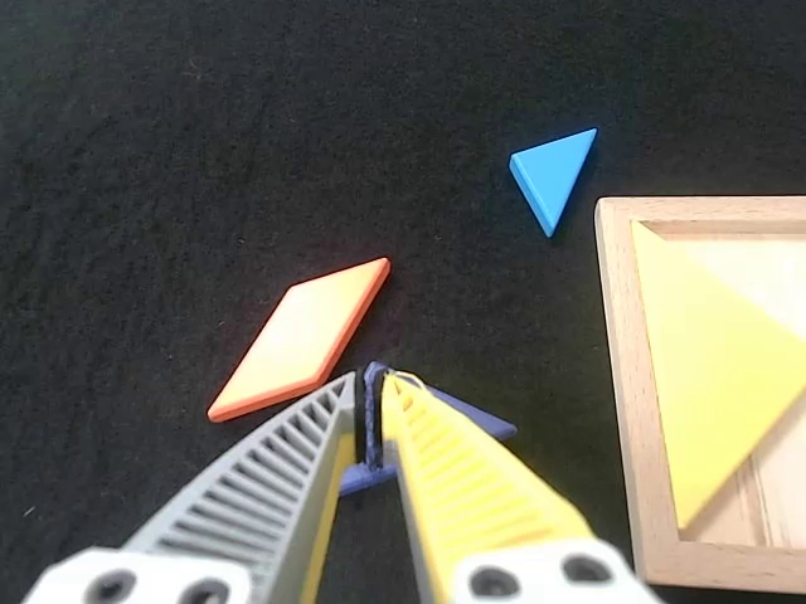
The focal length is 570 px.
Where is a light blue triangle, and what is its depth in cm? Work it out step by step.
Pixel: (554, 174)
Edge pixels: (510, 156), (575, 184)
Size in the image = √((575 − 510)² + (184 − 156)²) = 71 px
True size ≈ 2.5 cm
Distance = focal length × true size / size in the image = 570 × 2.5 / 71 = 20.1 cm
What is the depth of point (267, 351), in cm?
18.6
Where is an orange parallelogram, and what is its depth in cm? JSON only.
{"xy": [302, 334], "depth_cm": 18.6}
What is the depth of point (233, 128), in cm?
23.6
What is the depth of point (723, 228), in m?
0.189
